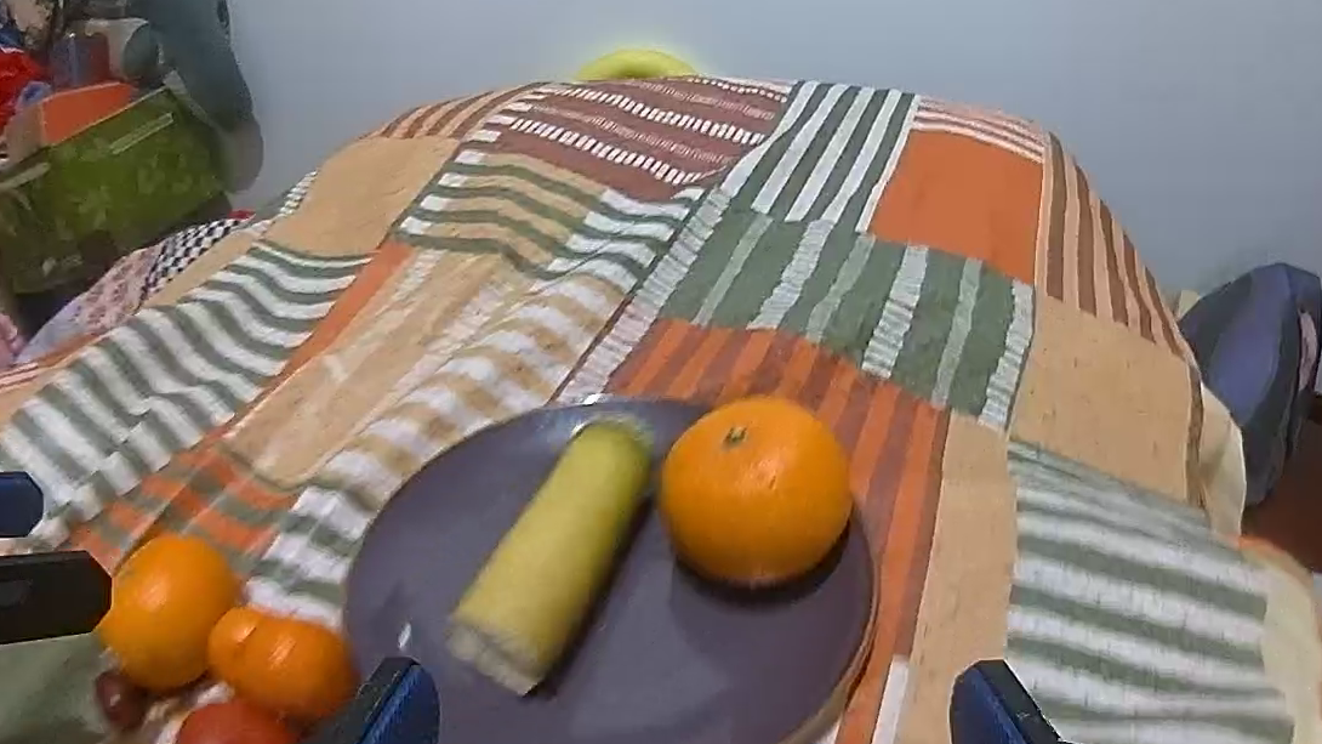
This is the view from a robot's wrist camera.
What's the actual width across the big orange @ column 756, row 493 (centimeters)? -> 6.5 cm
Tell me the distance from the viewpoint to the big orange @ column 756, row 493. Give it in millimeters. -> 243 mm
